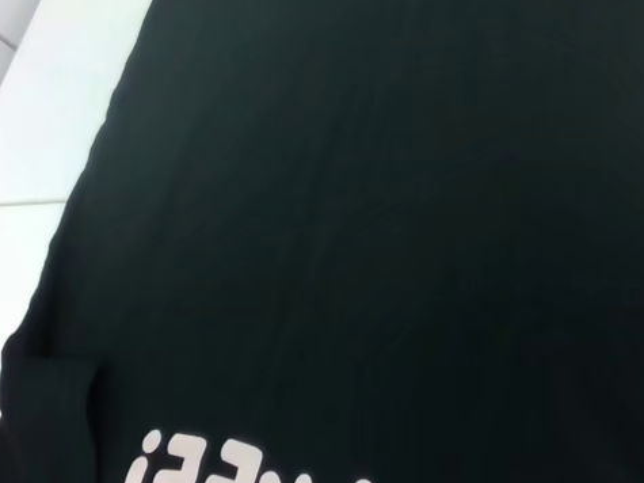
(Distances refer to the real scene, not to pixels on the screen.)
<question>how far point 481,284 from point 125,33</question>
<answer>About 45.6 cm</answer>
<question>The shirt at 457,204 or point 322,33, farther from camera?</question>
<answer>Point 322,33</answer>
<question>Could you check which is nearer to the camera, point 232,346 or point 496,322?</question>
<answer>Point 496,322</answer>
